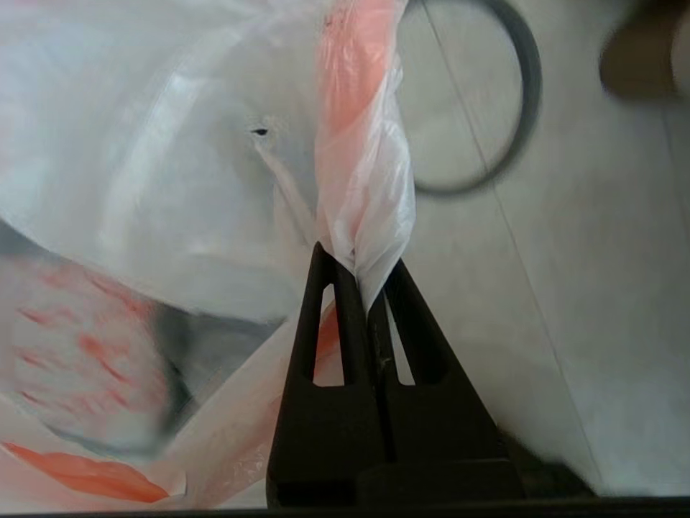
1. Does pixel (461, 255) sit beyond the 27 cm mark from the camera?
yes
2. What distance is there between pixel (591, 375) and pixel (461, 255) (cm)?
35.3 cm
3. Need depth of pixel (431, 35) from the camera. [cm]
56.5 cm
4. What's the distance from my viewpoint to pixel (668, 194) (cm)?
76.7 cm
5. Camera distance of pixel (477, 226) (cm)?
65.8 cm
